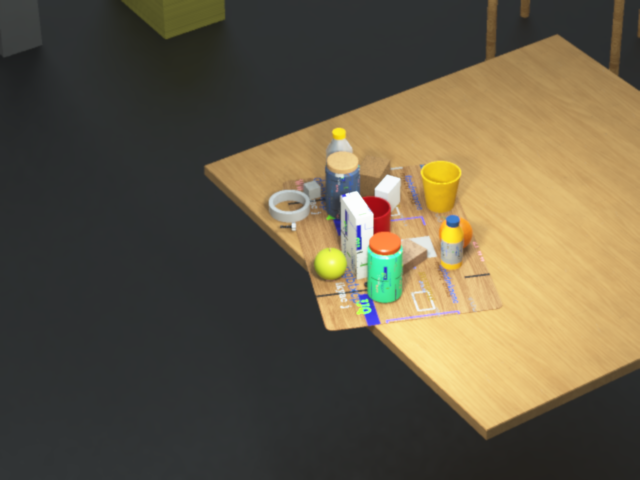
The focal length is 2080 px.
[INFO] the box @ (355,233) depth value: 4.49 m
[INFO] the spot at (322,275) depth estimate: 4.53 m
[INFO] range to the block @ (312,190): 4.78 m
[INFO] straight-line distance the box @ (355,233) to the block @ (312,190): 0.33 m
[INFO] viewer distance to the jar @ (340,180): 4.66 m
